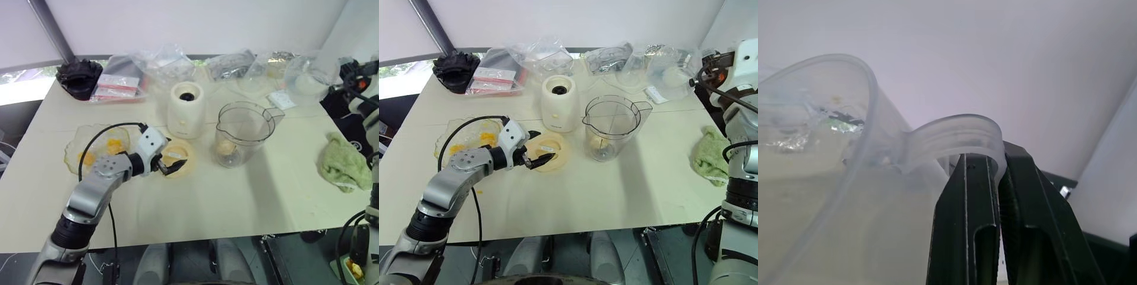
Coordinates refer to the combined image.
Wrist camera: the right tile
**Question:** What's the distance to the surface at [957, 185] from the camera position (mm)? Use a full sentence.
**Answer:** The range from the camera to the surface at [957, 185] is 70 millimetres.

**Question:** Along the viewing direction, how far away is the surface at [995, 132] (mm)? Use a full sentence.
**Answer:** The surface at [995, 132] has a depth from the camera of 86 millimetres.

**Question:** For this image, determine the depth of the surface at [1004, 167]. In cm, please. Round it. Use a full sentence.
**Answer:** Measured from the camera, the surface at [1004, 167] is 8 centimetres away.

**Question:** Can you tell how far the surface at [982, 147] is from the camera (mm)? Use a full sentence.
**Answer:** The surface at [982, 147] lies at roughly 81 millimetres from the camera.

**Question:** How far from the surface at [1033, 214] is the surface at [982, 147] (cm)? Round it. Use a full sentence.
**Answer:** A straight line from the surface at [982, 147] to the surface at [1033, 214] would be 3 centimetres long.

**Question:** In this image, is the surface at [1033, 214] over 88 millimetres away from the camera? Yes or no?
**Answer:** No.

